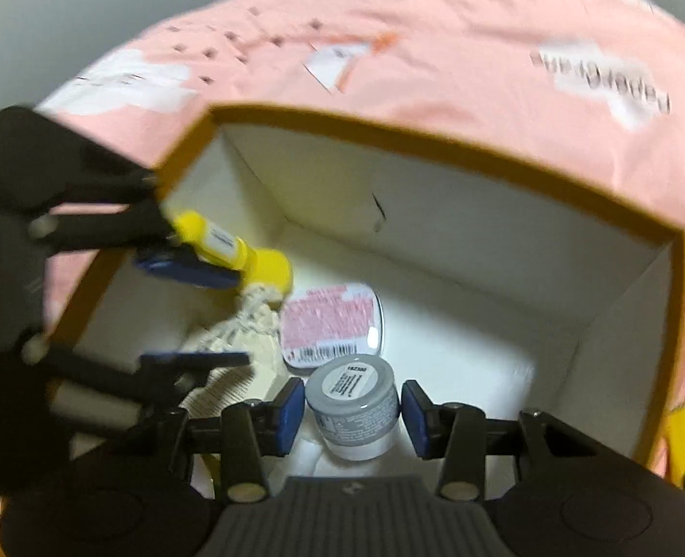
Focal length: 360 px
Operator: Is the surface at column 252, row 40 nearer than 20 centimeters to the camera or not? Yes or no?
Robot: no
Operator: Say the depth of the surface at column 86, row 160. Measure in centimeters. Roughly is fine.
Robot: 11 centimeters
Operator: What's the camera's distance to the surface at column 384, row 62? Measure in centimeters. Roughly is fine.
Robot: 30 centimeters
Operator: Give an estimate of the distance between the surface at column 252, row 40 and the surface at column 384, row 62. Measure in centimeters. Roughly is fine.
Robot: 16 centimeters
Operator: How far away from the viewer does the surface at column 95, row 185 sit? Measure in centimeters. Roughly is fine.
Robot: 11 centimeters
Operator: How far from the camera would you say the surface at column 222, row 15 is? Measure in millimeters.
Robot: 364 millimeters
